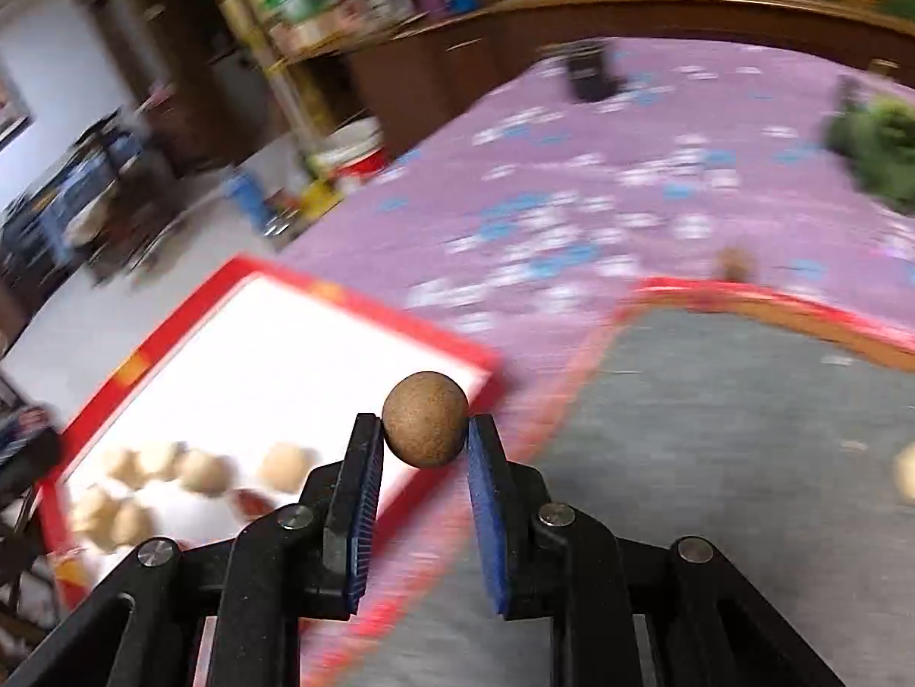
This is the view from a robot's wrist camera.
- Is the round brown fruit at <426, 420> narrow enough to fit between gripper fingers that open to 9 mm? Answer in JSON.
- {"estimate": false}
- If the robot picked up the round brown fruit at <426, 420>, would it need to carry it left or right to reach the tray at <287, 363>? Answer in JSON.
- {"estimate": "left"}
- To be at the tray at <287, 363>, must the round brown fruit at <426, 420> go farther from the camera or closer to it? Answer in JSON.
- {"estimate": "farther"}
